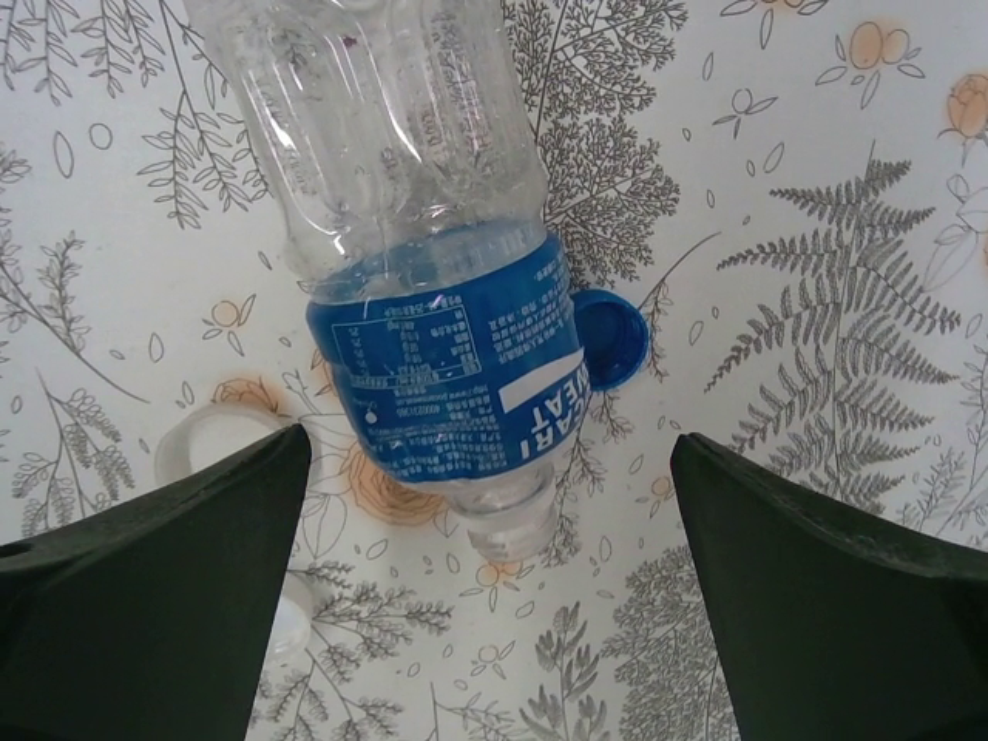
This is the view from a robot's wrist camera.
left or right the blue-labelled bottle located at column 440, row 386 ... left
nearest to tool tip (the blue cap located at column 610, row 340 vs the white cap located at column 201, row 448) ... blue cap
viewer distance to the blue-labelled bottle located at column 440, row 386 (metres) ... 0.131
